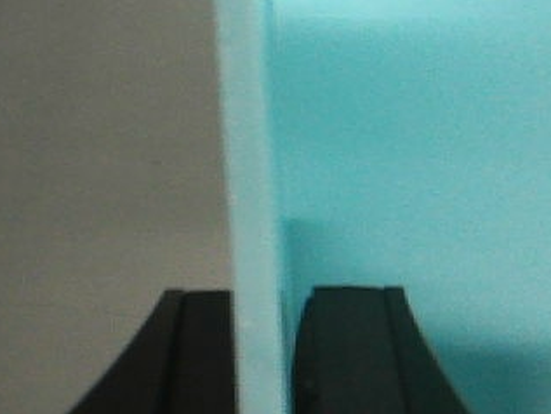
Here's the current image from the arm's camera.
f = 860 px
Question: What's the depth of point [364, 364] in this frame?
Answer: Its depth is about 3.6 in.

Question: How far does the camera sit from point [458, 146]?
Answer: Roughly 7.7 in.

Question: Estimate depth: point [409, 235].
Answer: Around 7.5 in.

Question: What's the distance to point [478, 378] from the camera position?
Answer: I'd estimate 7.1 in.

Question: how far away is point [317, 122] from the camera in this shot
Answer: Point [317, 122] sits about 7.8 in away.

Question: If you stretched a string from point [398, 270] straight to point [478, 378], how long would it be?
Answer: About 1.0 in, straight-line.

